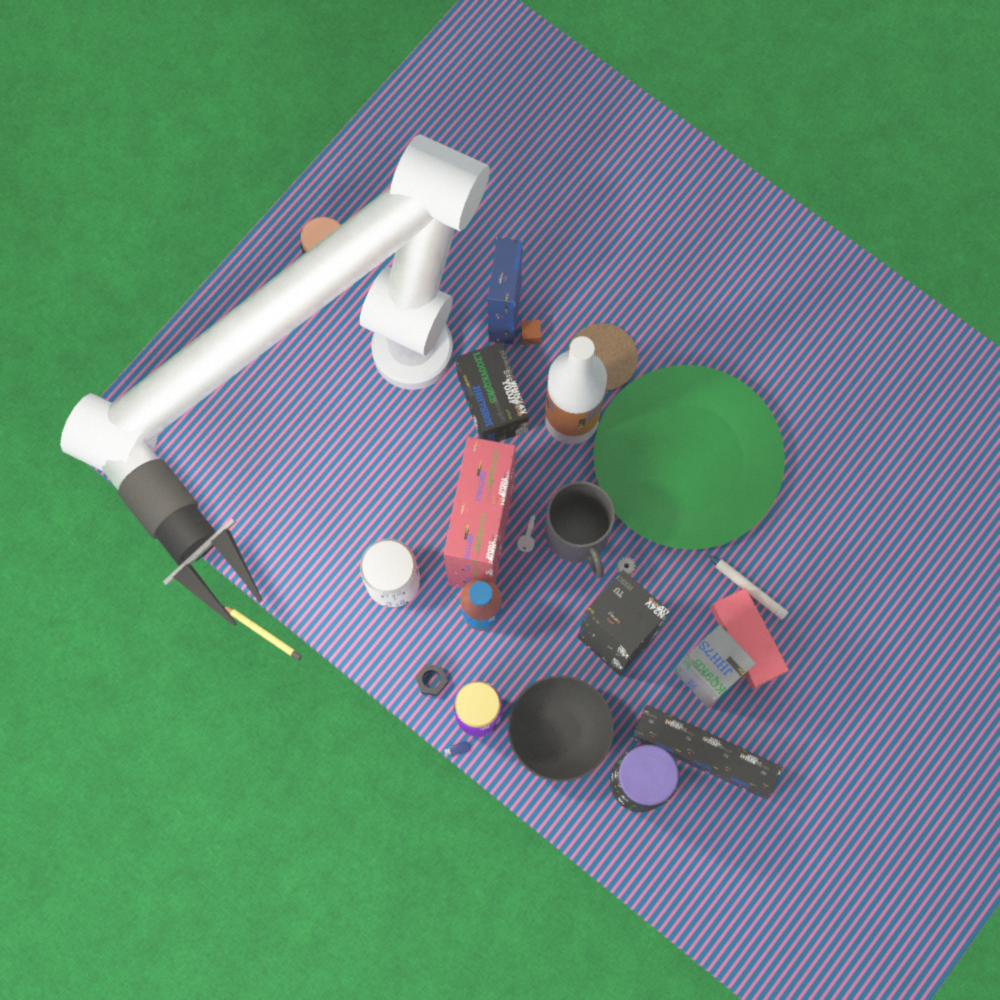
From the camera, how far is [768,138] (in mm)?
3350

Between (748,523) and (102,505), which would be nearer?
(748,523)

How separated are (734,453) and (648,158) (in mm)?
464

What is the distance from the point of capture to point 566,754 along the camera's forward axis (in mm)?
2140

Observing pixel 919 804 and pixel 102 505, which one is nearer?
pixel 919 804

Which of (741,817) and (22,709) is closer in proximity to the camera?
(741,817)

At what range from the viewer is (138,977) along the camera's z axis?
116.21 inches

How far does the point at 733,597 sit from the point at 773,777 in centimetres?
24.5

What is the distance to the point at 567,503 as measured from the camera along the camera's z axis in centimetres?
222.3

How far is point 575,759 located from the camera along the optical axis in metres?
2.13

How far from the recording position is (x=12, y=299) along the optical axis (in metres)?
3.27

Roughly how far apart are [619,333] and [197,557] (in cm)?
67.7

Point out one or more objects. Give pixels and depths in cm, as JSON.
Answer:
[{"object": "key", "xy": [527, 538], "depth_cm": 221.2}, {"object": "cube", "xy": [531, 332], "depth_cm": 225.9}]

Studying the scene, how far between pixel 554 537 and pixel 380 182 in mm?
611

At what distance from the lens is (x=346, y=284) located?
6.580 feet

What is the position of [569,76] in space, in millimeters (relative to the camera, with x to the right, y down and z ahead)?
(104, -631, 2382)

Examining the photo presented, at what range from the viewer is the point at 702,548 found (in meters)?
2.20

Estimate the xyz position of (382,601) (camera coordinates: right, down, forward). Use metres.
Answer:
(-0.158, 0.137, 2.154)
